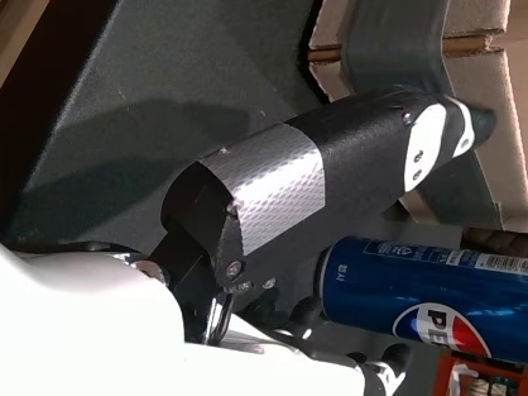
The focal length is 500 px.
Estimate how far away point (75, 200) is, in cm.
14.7
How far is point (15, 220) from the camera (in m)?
0.131
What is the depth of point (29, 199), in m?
0.134
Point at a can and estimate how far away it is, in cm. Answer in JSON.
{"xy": [479, 304], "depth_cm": 23.1}
